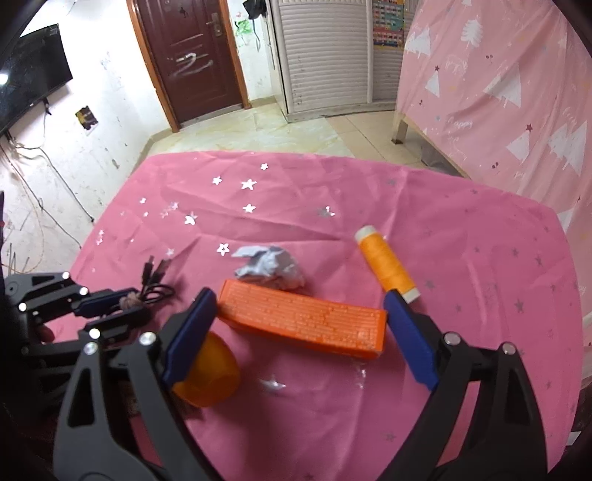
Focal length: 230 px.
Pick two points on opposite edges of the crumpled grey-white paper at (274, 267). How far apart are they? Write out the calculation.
True size ≈ 3.6 cm
Endpoints: (238, 268), (300, 267)
Apparent size = √((300 - 238)² + (268 - 267)²) = 62 px
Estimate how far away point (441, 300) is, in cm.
12.5
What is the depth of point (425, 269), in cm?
14.0
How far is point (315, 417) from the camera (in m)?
0.094
